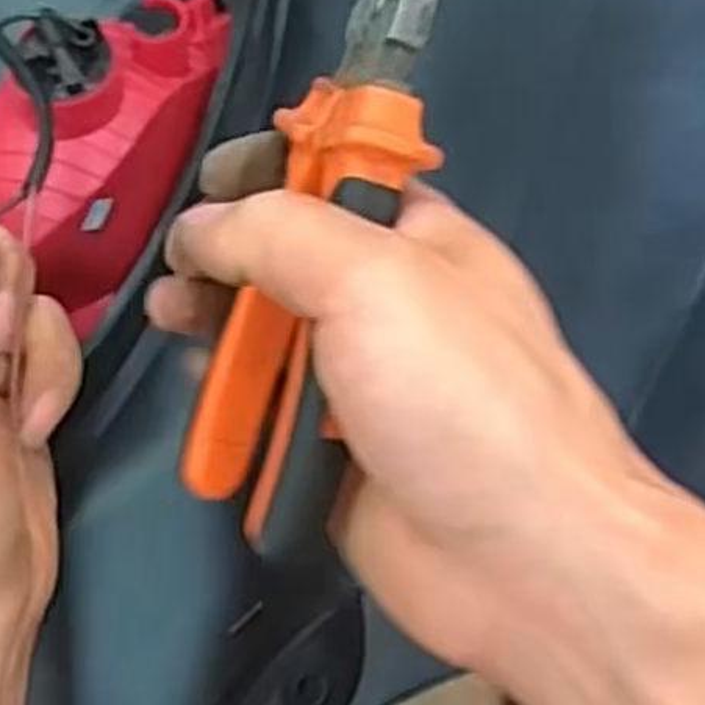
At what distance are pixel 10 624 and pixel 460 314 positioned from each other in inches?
5.81

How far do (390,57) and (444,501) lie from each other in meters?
0.111

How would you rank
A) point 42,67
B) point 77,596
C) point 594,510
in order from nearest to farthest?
point 594,510 → point 42,67 → point 77,596

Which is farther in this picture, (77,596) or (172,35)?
(77,596)

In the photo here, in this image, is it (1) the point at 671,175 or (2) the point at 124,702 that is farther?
(2) the point at 124,702

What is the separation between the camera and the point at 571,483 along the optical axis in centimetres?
23.1

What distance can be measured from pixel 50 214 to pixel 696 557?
0.268m

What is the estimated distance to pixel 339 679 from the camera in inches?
15.69

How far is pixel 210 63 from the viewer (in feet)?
1.475

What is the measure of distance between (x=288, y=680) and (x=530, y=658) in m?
0.184

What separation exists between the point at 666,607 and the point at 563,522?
26 mm

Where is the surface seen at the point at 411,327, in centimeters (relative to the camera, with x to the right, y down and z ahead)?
(1.2, -0.5, 23.3)

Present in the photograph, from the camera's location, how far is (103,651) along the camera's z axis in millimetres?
473

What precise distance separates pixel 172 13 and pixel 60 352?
0.157 metres

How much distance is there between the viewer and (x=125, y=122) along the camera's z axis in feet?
1.355

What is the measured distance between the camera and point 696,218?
0.424 meters

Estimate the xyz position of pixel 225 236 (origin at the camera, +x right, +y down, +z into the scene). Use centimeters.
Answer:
(-2.9, -2.6, 26.1)

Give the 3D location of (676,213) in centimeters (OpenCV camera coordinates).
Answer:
(11.8, -5.1, 42.5)

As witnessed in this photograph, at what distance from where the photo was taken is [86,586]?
1.543 ft

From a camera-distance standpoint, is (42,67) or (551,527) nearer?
(551,527)

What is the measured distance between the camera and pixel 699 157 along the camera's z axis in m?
0.419

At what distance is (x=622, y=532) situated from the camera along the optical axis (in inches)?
9.09

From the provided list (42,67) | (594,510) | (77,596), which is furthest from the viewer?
(77,596)
